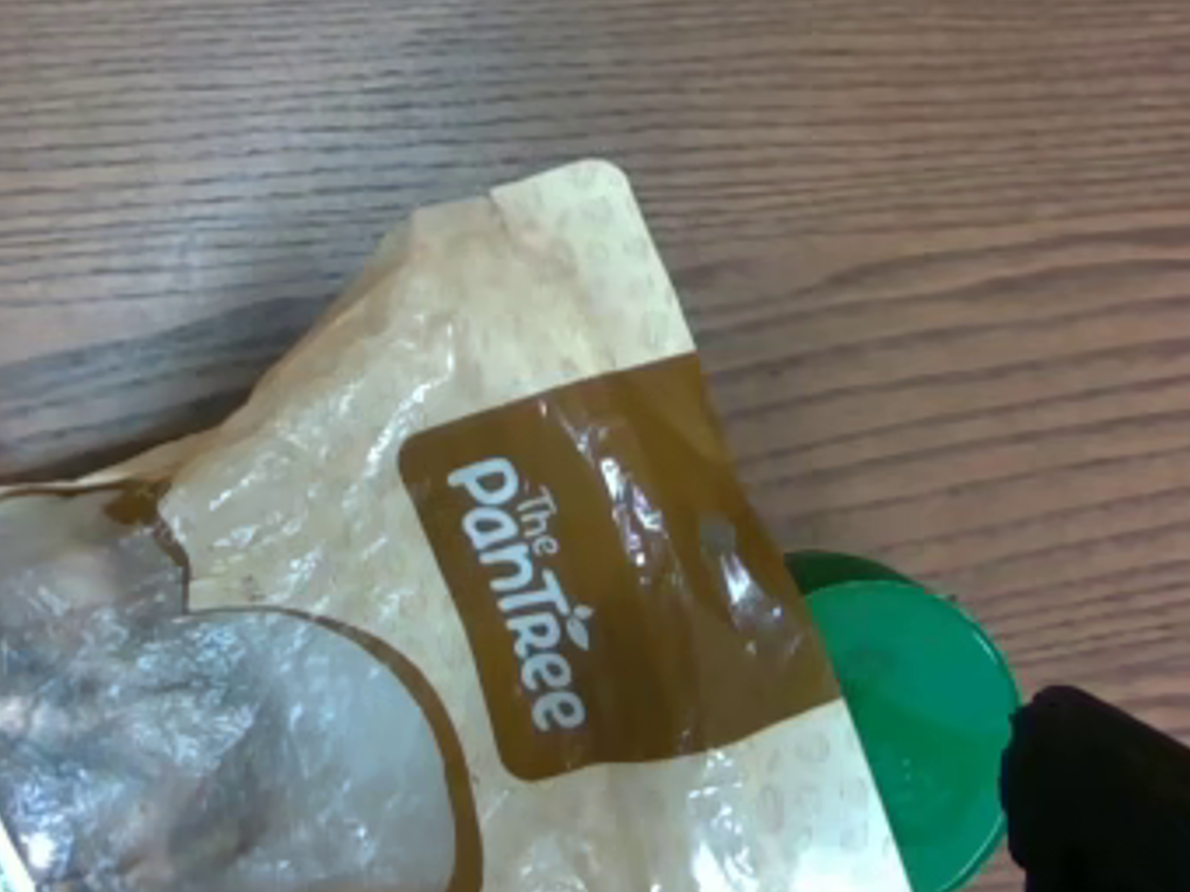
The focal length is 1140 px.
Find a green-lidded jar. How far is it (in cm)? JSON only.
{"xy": [922, 673], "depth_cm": 21.0}
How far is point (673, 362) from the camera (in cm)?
21.4
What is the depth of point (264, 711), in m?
0.226
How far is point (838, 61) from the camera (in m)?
0.292
